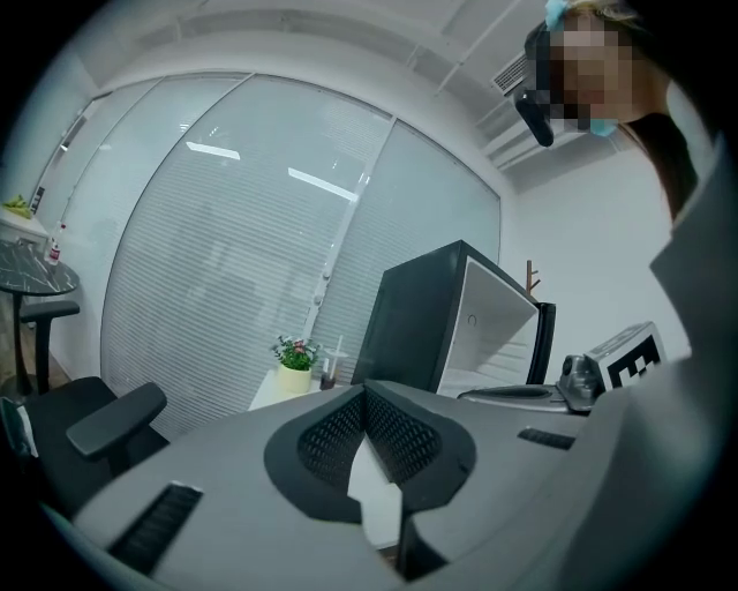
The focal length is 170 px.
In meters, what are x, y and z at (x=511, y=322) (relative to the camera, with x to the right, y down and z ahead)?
(0.460, 0.089, 0.471)

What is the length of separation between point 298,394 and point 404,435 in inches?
21.95

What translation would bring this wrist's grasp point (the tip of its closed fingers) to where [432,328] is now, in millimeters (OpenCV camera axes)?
(100, 4, 176)

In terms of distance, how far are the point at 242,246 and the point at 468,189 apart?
1419mm

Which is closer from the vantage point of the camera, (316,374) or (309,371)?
(309,371)

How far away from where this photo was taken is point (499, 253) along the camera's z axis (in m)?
1.101

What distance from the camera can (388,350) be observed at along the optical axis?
1.303 feet

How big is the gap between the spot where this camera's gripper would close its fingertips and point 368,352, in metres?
0.405

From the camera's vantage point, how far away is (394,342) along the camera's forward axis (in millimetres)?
382

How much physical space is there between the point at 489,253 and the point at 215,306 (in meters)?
1.582

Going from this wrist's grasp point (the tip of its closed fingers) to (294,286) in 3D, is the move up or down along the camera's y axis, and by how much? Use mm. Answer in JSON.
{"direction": "up", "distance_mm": 87}

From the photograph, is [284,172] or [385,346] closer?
[385,346]

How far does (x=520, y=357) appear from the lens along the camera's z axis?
40.9 cm

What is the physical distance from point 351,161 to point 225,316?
3.024ft

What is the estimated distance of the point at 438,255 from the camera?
0.335 meters

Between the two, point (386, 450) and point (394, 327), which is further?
point (394, 327)

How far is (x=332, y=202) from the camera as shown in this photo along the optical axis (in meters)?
0.719

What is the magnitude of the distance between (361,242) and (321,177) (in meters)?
0.373

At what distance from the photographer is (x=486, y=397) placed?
132 mm

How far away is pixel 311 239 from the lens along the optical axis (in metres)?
0.686

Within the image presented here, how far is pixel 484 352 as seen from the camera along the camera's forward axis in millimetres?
527

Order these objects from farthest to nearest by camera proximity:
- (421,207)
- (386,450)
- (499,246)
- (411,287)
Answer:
(499,246) > (421,207) > (411,287) > (386,450)

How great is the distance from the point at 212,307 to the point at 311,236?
19.66 inches

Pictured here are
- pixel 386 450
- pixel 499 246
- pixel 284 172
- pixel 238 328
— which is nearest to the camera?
pixel 386 450

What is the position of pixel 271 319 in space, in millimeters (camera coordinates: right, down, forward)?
(-385, 94, 626)

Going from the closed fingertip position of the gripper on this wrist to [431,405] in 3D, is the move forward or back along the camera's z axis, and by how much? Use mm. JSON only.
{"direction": "back", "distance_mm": 41}

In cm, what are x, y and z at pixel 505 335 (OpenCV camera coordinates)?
(44.4, 13.1, 47.7)
